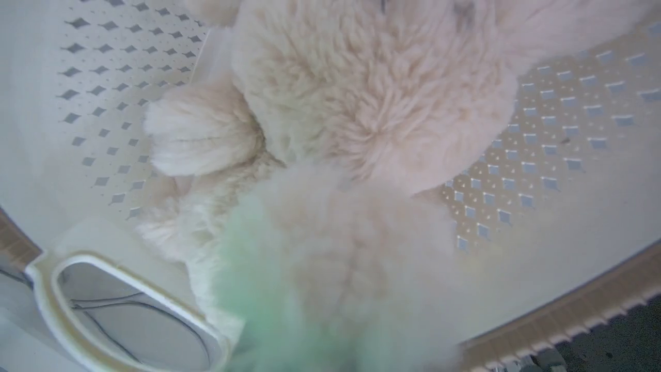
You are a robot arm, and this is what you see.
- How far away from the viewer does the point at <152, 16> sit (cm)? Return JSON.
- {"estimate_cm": 15.0}
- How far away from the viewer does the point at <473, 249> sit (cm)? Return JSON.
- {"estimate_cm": 13.6}
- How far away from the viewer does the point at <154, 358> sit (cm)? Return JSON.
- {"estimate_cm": 43.3}
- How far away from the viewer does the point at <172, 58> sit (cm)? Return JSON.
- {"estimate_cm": 18.1}
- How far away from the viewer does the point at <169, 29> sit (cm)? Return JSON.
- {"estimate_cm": 16.5}
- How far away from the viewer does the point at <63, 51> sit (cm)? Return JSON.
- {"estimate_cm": 11.9}
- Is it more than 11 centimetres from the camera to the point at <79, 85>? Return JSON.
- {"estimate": true}
